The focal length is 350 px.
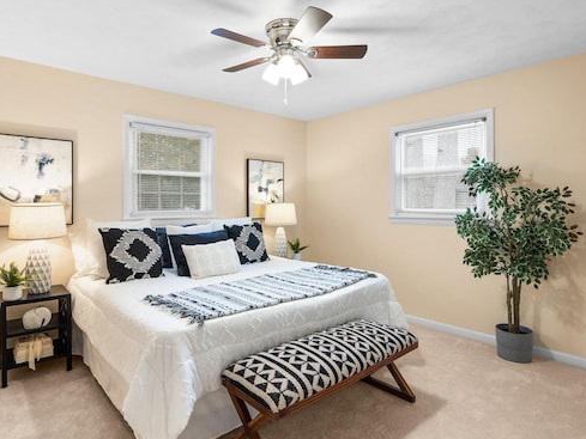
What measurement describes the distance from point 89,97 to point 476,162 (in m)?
3.55

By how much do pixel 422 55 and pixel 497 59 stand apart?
0.67 m

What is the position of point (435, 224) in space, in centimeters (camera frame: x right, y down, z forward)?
(149, 5, 386)

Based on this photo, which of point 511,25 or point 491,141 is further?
point 491,141

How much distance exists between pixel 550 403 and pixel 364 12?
2.81m

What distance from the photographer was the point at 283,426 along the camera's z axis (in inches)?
82.7

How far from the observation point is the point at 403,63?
3096 mm

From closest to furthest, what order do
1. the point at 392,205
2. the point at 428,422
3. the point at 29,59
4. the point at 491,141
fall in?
the point at 428,422, the point at 29,59, the point at 491,141, the point at 392,205

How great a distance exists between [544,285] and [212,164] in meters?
3.39

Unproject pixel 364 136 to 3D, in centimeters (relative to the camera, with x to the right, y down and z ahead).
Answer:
(87, -102, 443)

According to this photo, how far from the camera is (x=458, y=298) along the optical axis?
374 cm

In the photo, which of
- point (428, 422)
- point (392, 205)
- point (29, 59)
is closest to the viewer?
point (428, 422)

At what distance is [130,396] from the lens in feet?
5.60

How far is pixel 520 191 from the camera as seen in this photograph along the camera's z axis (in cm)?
303

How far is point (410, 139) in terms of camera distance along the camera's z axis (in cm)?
411

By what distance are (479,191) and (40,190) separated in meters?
3.76

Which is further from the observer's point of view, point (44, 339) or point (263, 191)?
point (263, 191)

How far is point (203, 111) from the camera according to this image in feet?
12.9

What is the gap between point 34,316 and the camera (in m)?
2.52

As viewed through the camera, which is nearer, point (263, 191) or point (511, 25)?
point (511, 25)

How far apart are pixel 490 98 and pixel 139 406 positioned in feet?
12.3

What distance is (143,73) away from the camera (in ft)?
10.2

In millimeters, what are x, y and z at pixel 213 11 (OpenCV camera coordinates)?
(-495, -1295, 2139)
